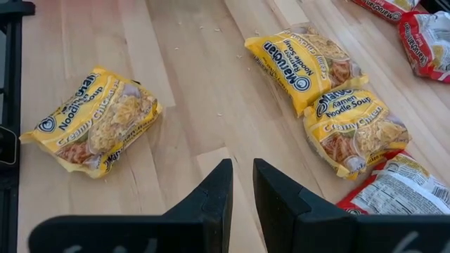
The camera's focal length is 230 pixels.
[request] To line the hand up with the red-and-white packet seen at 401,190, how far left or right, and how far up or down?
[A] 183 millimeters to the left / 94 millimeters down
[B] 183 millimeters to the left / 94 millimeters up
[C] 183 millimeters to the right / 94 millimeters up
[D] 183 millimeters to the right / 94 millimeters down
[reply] [D] 183 millimeters to the right / 94 millimeters down
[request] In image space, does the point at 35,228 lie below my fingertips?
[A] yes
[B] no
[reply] [A] yes
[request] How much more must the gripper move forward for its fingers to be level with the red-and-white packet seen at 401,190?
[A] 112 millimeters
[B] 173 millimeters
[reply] [A] 112 millimeters
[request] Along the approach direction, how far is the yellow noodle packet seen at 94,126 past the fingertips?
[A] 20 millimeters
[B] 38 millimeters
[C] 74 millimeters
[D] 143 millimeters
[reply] [D] 143 millimeters
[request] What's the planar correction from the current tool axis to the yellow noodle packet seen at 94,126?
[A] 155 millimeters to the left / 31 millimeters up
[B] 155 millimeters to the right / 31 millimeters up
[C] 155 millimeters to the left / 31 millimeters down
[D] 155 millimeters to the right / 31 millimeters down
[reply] [C] 155 millimeters to the left / 31 millimeters down
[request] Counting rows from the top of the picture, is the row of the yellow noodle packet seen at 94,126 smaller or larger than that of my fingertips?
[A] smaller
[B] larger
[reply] [A] smaller
